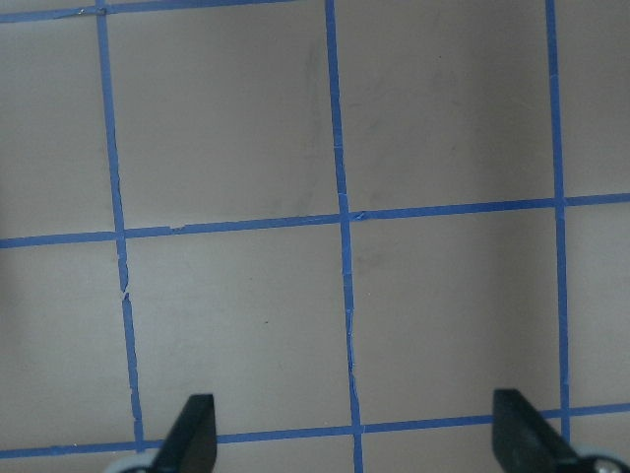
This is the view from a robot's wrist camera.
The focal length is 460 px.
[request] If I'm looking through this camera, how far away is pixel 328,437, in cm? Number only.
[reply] 51.5
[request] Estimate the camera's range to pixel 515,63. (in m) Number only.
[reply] 0.486
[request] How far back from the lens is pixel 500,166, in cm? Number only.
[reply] 49.4
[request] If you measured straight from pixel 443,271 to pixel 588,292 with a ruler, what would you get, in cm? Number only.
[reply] 16.4
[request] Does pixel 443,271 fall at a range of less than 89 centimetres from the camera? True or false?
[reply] True.
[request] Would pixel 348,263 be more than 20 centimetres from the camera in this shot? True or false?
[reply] True.
